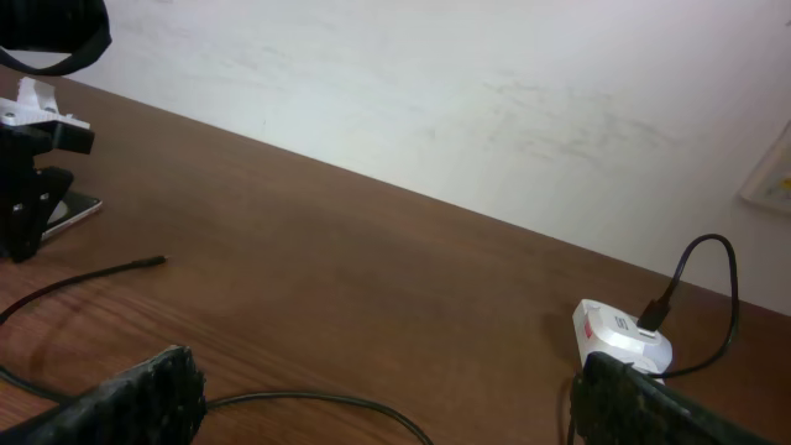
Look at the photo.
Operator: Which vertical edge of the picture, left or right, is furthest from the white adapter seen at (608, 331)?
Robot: left
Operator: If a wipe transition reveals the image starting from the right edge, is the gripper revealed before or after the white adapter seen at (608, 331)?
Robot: after
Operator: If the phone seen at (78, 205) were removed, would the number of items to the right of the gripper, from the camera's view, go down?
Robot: no
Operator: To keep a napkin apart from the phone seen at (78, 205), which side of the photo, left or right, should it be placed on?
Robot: right
